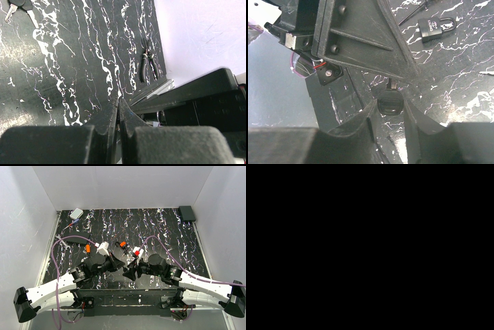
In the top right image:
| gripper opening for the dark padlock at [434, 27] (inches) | 2.0 |
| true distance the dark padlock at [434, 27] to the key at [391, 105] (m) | 0.265 |
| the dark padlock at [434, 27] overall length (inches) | 3.5 |
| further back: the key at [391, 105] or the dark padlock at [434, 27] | dark padlock |
